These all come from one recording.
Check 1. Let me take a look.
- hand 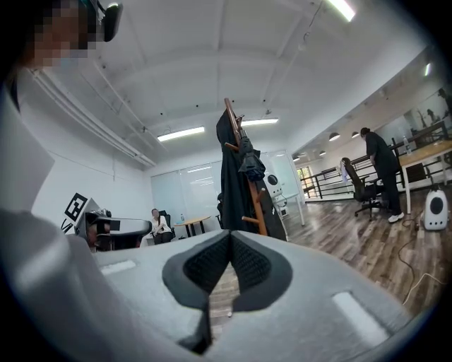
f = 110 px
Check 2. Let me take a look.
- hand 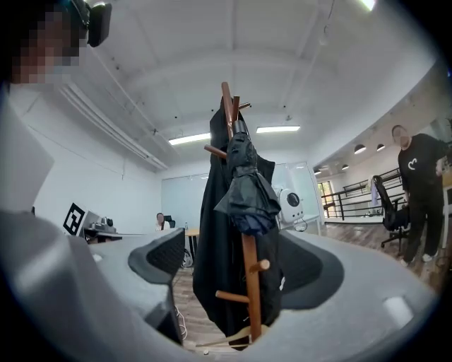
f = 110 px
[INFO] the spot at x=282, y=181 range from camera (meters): 3.37
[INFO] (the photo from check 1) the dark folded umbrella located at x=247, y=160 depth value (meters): 0.49
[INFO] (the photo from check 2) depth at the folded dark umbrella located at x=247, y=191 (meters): 0.19
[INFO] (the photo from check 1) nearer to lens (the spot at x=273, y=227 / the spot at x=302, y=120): spot at x=273, y=227
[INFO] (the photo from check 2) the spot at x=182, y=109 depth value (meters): 2.60
